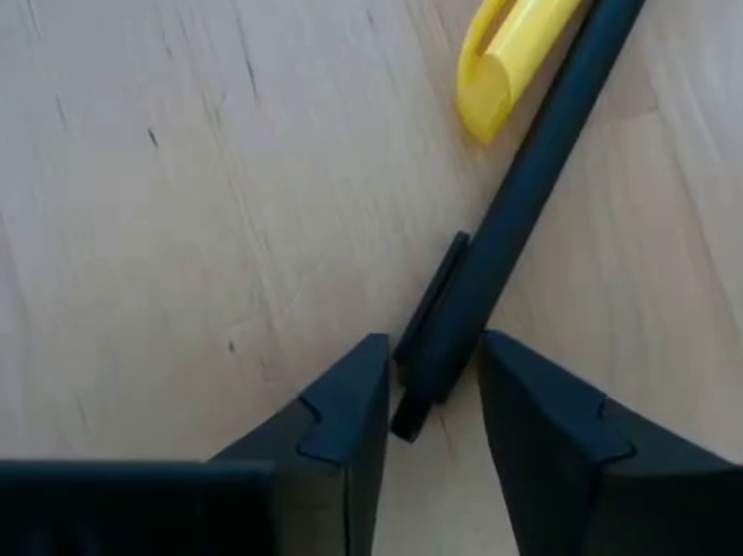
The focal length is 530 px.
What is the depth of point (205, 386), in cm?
10.3
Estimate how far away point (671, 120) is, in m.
0.111
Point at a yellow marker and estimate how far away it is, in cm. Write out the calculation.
Location: (516, 41)
Opposite edges: (476, 12), (545, 57)
Size in the image = √((545 - 476)² + (57 - 12)²) = 82 px
Real size ≈ 1.6 cm
Depth = focal length · real size / size in the image = 530 · 1.6 / 82 = 10.3 cm
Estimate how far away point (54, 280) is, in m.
0.104
